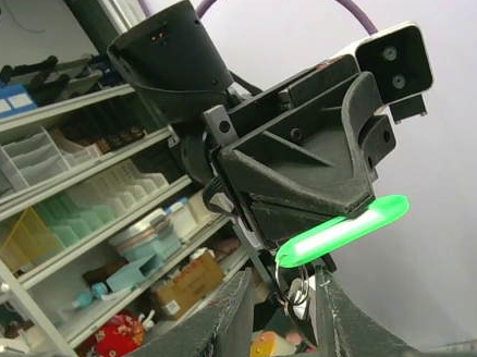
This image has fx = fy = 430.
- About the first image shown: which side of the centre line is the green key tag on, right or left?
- Right
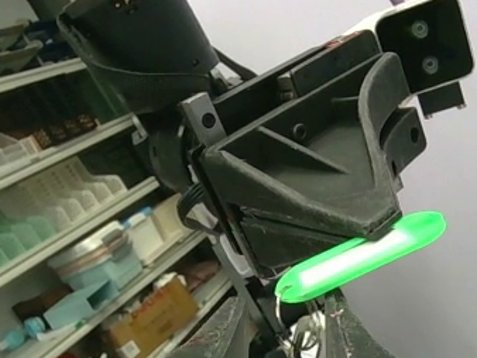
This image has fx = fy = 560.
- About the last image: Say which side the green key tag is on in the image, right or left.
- Right
